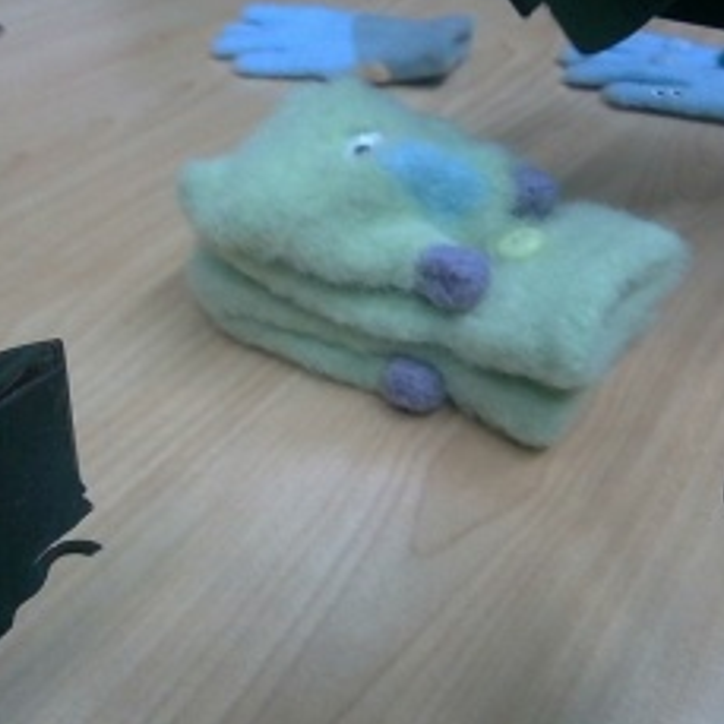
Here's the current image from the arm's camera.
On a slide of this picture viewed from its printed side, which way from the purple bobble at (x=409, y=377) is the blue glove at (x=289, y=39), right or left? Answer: left
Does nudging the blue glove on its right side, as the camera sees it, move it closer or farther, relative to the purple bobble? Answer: farther
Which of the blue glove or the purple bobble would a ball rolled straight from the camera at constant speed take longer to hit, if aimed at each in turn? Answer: the blue glove
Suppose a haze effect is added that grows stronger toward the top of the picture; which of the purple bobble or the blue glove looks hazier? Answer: the blue glove
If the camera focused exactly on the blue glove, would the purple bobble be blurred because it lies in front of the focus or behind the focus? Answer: in front of the focus
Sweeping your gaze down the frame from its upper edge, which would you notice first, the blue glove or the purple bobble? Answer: the blue glove
